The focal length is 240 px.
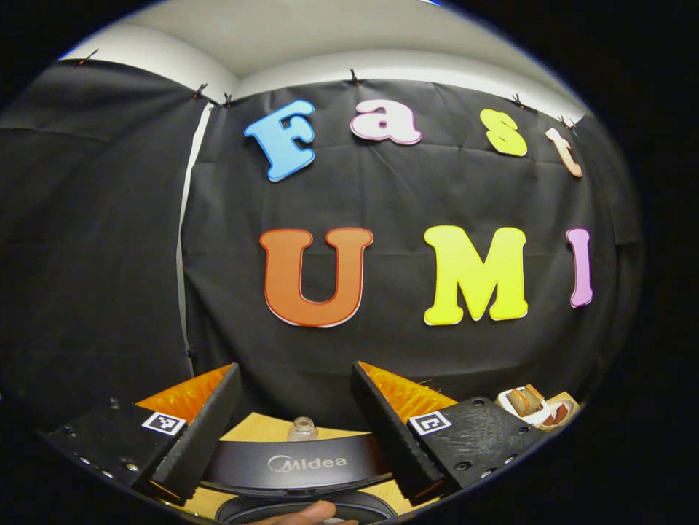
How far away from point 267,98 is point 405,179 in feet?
2.062

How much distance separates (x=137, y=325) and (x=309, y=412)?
587 millimetres

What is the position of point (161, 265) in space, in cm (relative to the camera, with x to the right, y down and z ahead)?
(-55.3, 0.9, 52.6)

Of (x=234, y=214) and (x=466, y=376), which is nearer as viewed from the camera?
(x=466, y=376)

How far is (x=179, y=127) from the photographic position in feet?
1.708

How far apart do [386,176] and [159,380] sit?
1.002 meters

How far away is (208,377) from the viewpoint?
102mm

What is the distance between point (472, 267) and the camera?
56.2 cm

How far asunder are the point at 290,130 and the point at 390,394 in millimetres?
797

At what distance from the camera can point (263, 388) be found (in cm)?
55.4

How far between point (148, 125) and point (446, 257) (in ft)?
3.358

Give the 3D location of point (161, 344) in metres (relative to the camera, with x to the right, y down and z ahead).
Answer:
(-0.562, 0.293, 0.498)

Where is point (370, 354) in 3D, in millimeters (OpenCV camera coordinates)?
(62, 266, 557)

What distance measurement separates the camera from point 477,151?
0.587m

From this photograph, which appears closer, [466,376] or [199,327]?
[466,376]

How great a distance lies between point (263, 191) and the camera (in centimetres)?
62.9

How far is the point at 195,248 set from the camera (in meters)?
0.602

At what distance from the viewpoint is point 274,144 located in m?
0.632

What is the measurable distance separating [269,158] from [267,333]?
1.958 feet

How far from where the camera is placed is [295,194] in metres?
0.620
